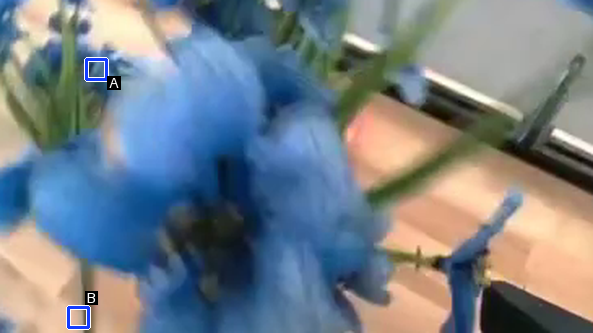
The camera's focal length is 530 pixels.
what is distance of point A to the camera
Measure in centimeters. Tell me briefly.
Depth: 45.3 cm.
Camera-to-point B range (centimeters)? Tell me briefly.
Around 37.1 cm.
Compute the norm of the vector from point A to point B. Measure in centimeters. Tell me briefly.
roughly 20.3 cm
